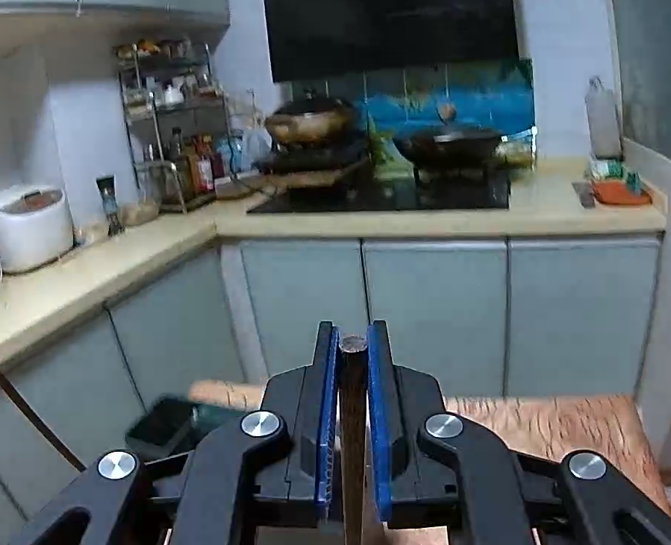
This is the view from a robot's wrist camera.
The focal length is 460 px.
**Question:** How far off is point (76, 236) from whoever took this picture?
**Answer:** Estimated at 121 centimetres.

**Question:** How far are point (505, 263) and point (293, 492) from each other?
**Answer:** Straight line: 105 centimetres.

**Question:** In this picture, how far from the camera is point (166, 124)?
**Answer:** It's about 145 centimetres away.

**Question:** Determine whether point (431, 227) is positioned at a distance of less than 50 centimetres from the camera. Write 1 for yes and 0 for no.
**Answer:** 0

